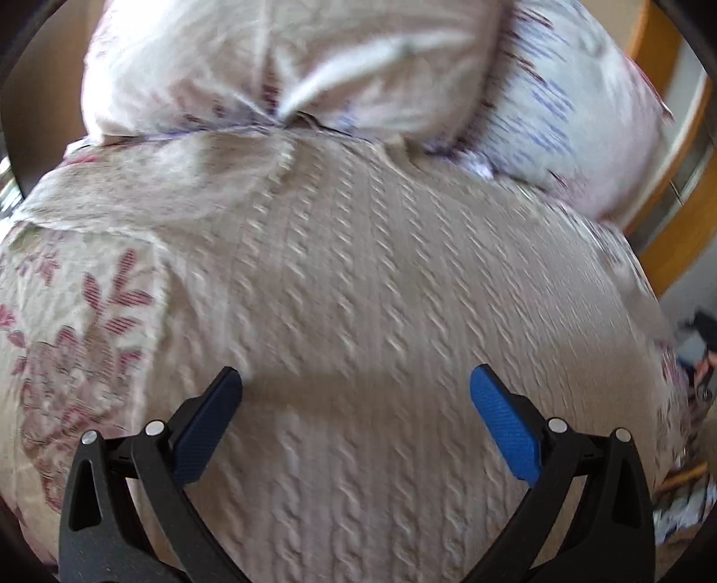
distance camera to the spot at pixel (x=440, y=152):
30.1 centimetres
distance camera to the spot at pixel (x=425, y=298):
18.7 centimetres
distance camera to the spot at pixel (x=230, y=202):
18.8 centimetres
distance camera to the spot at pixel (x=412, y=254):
20.7 centimetres
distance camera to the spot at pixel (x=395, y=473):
11.5 centimetres
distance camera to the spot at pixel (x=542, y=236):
28.0 centimetres
